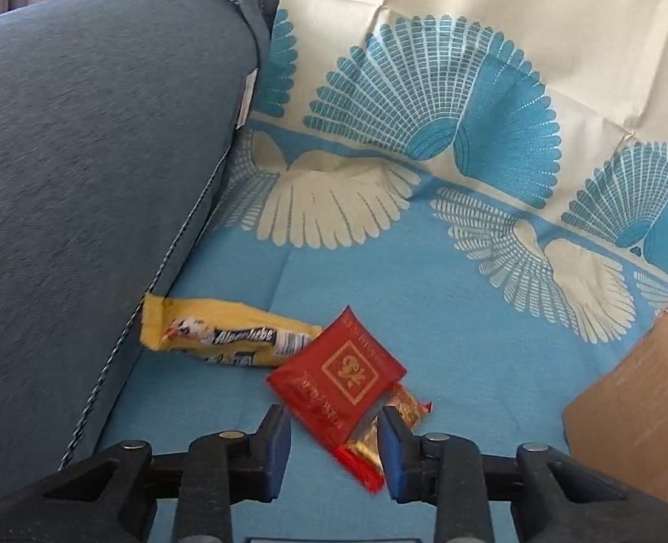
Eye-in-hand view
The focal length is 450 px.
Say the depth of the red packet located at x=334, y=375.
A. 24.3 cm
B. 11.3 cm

A

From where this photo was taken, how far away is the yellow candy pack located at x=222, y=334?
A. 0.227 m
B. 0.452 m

A

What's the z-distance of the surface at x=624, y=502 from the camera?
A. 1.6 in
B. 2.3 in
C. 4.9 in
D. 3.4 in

B

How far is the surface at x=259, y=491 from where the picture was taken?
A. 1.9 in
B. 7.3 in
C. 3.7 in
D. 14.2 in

C

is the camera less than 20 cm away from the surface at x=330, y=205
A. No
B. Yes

A

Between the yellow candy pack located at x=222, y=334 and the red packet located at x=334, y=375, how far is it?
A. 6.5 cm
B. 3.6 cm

A

